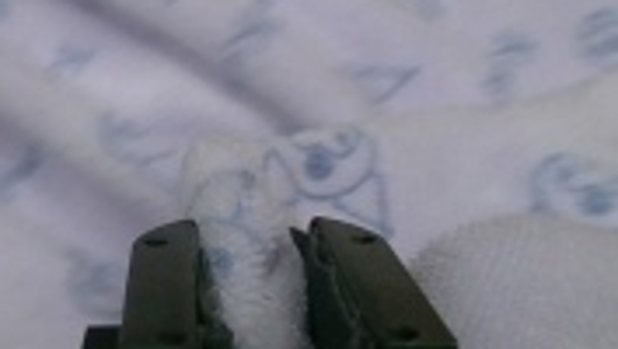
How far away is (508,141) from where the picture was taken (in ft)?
0.550

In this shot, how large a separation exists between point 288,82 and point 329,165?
0.085 feet

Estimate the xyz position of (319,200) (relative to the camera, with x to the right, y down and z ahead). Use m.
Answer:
(0.001, 0.005, 0.148)

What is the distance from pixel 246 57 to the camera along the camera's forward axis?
0.170 metres

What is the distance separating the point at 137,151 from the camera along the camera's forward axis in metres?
0.152

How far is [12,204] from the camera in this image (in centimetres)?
14.3

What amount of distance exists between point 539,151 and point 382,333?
0.339ft

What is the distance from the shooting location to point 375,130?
0.162 m

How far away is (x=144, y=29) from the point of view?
6.72 inches

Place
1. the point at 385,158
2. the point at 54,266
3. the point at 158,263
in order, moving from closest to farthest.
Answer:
the point at 158,263 → the point at 54,266 → the point at 385,158

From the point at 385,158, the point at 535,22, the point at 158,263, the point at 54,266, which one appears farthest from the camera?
the point at 535,22

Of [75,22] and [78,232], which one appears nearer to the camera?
[78,232]

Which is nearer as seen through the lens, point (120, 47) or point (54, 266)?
point (54, 266)

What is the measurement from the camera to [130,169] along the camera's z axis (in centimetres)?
14.6

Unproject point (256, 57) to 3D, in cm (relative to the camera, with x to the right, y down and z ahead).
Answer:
(-1.2, -2.6, 17.0)

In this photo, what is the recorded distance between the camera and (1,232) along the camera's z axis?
0.135 m

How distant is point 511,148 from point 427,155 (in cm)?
1.9

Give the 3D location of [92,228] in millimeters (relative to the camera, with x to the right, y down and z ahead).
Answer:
(-42, 10, 141)

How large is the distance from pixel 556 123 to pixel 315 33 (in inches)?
2.21

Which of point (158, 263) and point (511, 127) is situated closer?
point (158, 263)

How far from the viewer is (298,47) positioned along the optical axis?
0.174 meters

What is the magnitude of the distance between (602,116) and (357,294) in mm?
114

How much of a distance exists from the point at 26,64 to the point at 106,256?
5.2 centimetres
